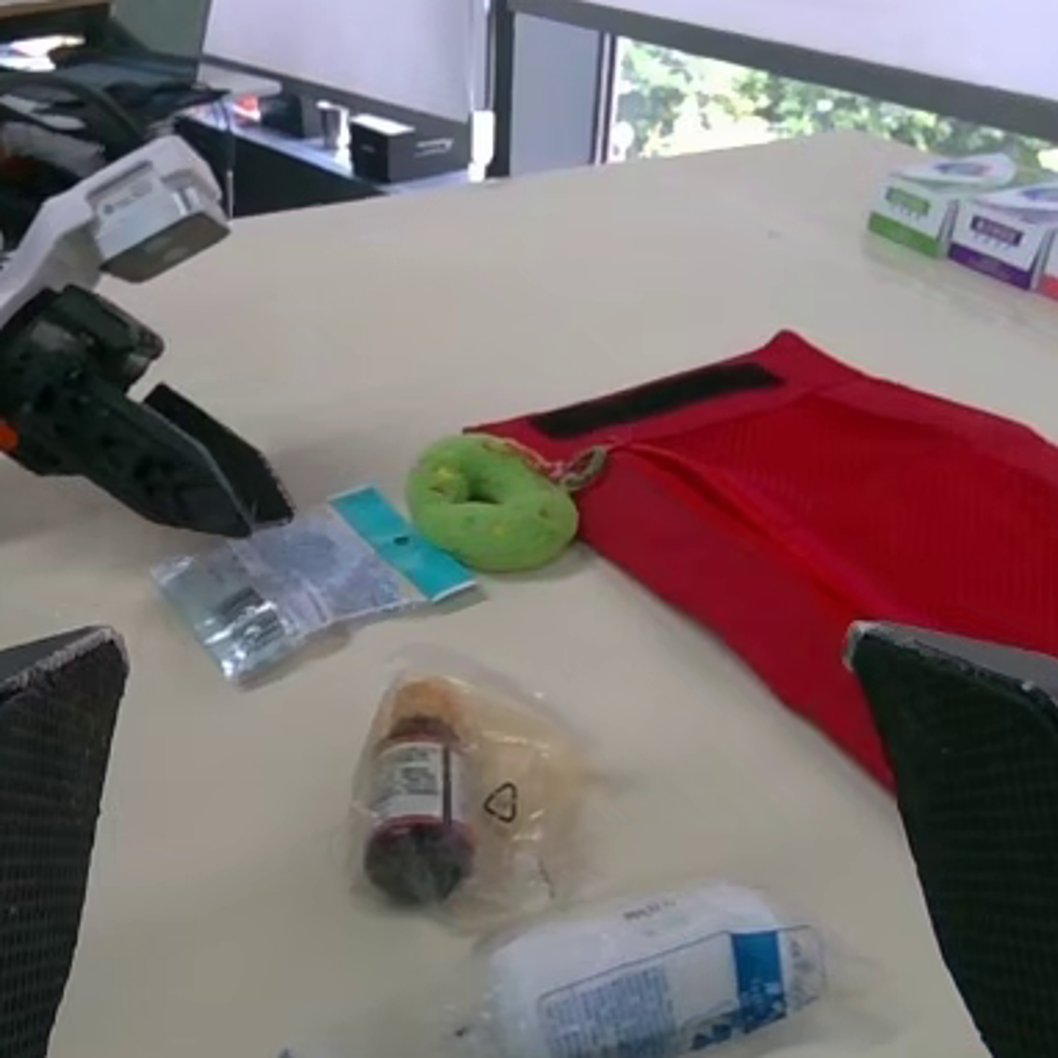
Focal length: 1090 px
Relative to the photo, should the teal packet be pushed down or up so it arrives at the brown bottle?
Down.

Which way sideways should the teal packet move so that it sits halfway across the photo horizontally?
Right.

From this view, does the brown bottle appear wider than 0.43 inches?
Yes.

